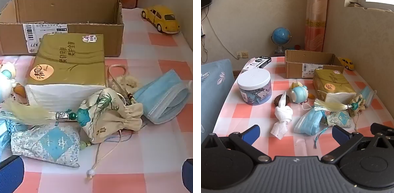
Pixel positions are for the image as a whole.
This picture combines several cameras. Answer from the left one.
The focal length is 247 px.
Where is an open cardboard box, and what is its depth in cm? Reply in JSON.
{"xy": [59, 24], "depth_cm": 38.4}
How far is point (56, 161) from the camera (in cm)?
25.8
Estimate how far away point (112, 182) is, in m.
0.251
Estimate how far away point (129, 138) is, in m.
0.297
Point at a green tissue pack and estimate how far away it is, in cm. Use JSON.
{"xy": [69, 61], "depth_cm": 30.9}
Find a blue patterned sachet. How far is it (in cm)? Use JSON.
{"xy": [49, 144], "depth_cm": 26.0}
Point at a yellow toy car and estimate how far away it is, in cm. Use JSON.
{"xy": [162, 18], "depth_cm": 50.5}
